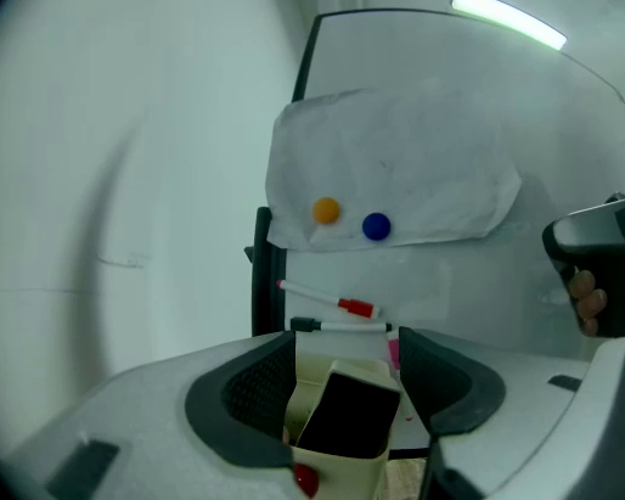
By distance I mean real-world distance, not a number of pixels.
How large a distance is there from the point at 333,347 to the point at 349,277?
76mm

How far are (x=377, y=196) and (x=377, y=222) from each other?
30mm

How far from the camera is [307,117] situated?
210mm

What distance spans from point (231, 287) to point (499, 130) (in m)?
0.460

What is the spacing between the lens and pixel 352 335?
17.7cm

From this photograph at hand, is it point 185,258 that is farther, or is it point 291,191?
point 185,258

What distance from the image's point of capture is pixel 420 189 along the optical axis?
0.546ft

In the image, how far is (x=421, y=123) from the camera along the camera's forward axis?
0.529 ft

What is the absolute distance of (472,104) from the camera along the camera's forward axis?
12.9 cm

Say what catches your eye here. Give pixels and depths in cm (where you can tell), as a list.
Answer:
- red-capped marker (330, 299): 19.0 cm
- paper sheet (400, 161): 17.4 cm
- beige whiteboard box (337, 465)
- blue magnet (376, 226): 17.7 cm
- black marker (341, 324): 18.0 cm
- black eraser (345, 413)

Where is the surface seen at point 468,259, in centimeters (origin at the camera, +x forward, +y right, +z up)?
(15.3, 16.4, -1.2)

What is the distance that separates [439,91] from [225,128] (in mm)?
462

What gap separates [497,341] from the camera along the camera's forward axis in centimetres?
13.0

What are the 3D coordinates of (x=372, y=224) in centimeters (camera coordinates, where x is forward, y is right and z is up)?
(17.8, 6.1, 2.6)

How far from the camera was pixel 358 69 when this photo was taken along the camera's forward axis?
21.7 centimetres

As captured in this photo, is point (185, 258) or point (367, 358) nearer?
point (367, 358)

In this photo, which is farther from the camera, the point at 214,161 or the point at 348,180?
the point at 214,161

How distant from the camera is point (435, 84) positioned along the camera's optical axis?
14.8 cm
